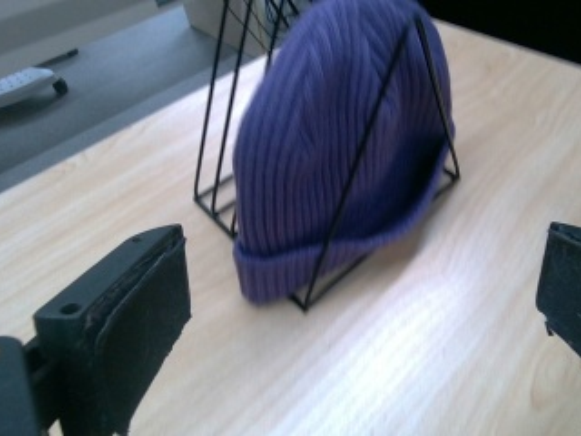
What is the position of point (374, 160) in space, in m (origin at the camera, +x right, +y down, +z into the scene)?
(0.054, -0.036, 0.248)

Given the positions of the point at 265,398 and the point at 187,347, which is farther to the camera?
the point at 187,347

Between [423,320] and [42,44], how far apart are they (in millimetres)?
1337

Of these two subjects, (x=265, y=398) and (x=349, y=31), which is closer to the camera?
(x=349, y=31)

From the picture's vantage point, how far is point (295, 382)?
0.852 feet

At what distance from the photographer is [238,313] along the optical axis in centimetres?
29.8

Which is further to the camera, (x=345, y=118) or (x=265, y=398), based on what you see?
(x=265, y=398)

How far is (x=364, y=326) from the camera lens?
0.28 m

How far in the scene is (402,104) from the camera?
0.24 metres

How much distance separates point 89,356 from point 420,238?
0.954 ft

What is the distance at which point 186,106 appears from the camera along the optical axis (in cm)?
48.3

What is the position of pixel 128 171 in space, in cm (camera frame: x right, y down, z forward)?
(-16.5, -4.7, 41.6)

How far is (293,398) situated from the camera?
0.832 feet

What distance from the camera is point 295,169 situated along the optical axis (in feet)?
0.71

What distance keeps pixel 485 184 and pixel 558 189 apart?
0.205ft

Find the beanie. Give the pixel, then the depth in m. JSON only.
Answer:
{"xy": [334, 137], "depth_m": 0.225}

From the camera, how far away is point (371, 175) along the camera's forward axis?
0.839ft

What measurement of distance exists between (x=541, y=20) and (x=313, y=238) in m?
1.32
